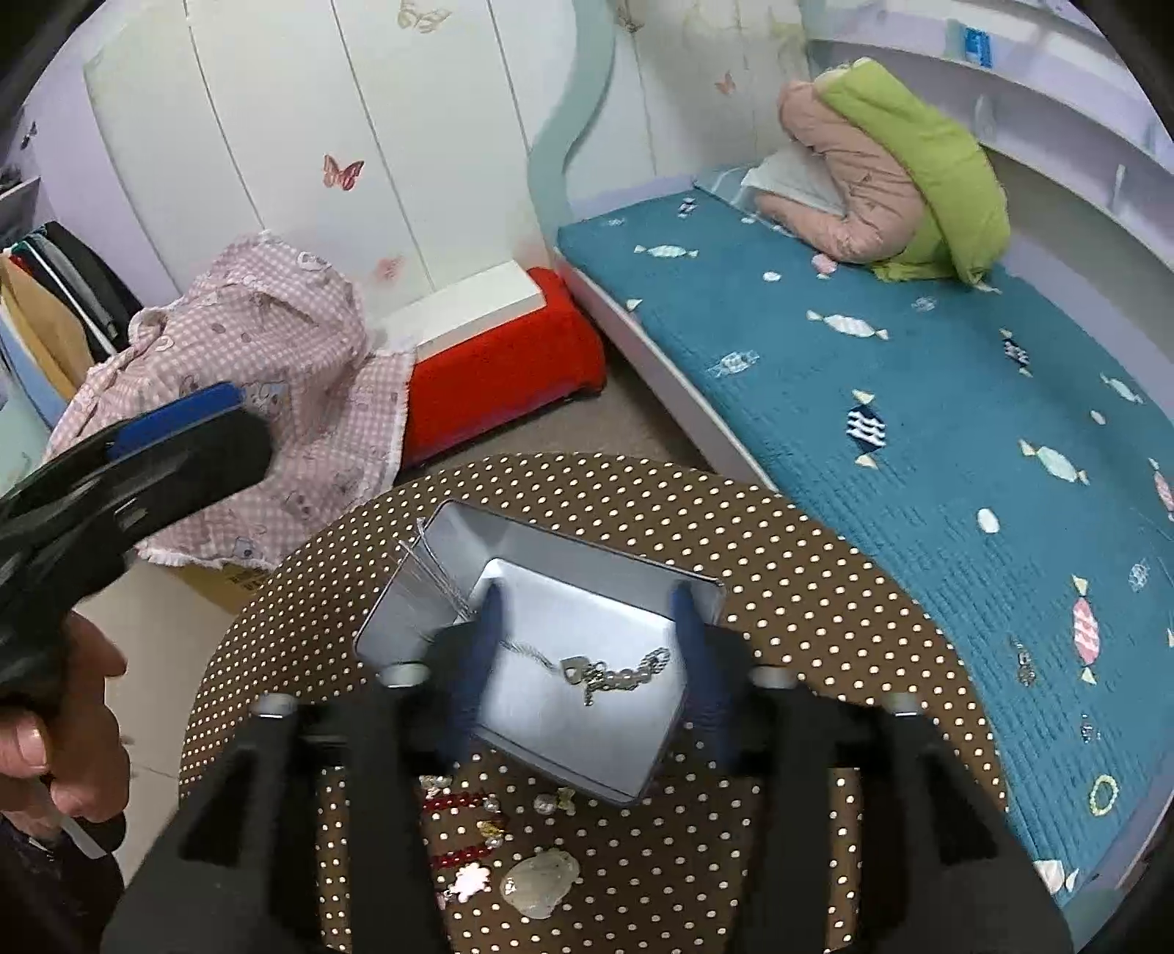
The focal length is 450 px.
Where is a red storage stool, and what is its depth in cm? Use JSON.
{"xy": [544, 356], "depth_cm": 119.3}
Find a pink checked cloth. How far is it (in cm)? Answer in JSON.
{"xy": [271, 319], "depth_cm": 77.7}
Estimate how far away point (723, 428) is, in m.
0.71
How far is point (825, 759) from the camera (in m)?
0.05
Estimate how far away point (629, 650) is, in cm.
22.0
